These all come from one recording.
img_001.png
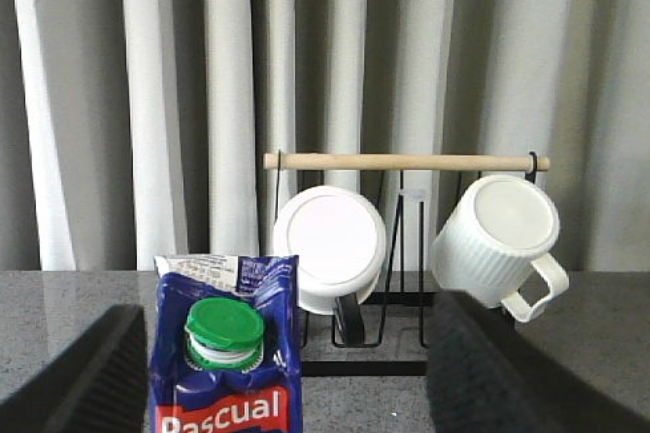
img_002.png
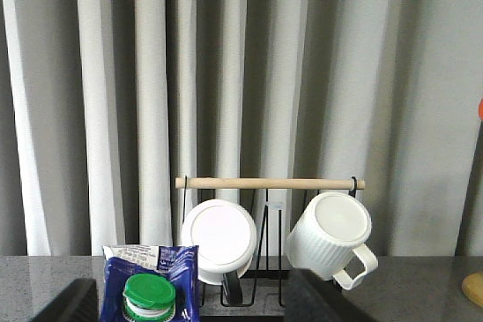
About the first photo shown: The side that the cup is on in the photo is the right.
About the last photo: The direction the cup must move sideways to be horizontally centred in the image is left.
